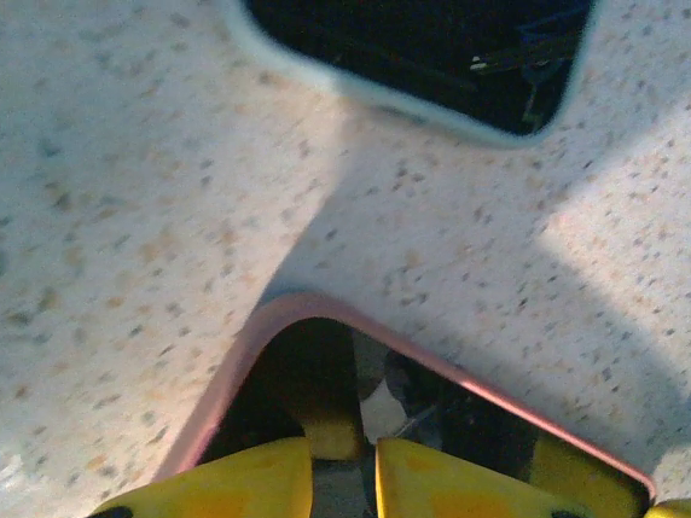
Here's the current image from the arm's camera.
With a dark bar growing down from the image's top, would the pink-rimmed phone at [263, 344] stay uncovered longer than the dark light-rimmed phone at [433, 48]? yes
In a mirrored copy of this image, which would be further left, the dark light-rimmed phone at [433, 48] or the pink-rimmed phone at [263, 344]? the dark light-rimmed phone
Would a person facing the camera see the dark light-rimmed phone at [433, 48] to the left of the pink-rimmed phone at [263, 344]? yes
